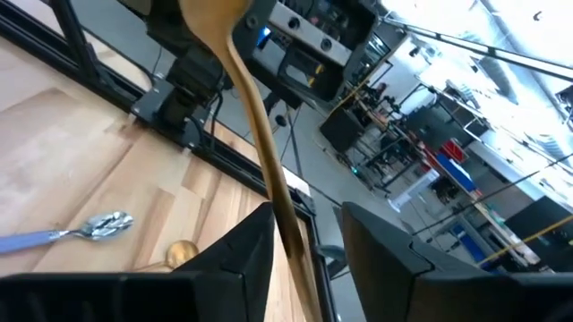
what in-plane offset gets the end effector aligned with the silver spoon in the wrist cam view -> 21.3 centimeters to the left and 12.5 centimeters down should do it.
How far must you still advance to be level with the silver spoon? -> I'd say 18.0 centimeters.
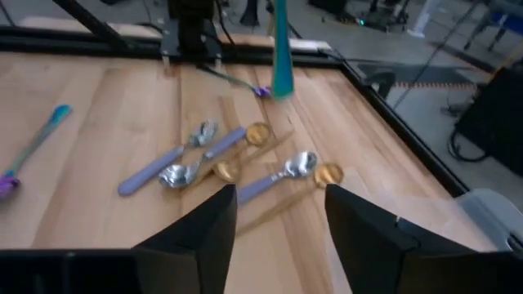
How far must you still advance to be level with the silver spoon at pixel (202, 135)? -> I'd say 26.9 centimeters.
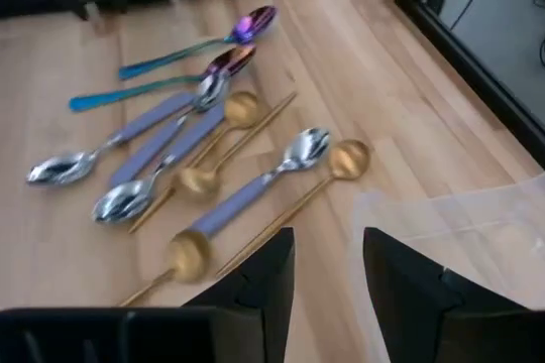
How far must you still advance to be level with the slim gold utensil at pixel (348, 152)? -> I'd say 19.9 centimeters.
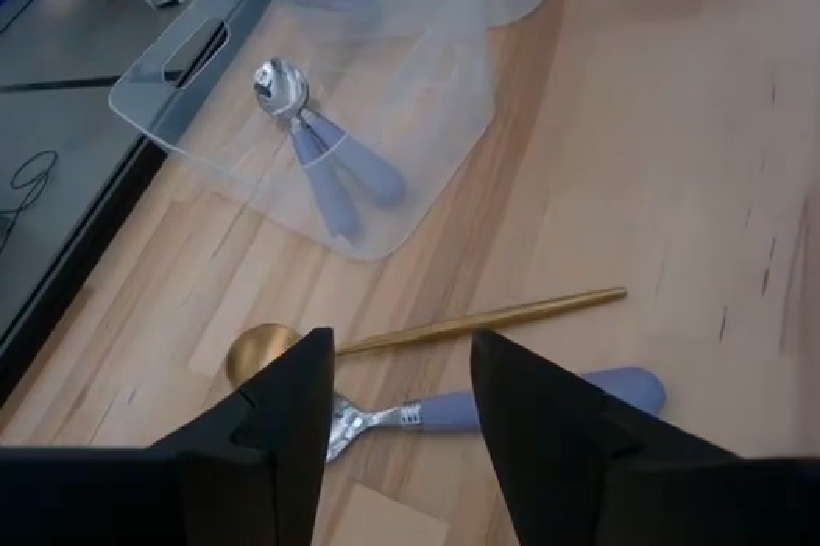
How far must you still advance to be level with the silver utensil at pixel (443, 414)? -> I'd say 7.0 centimeters.
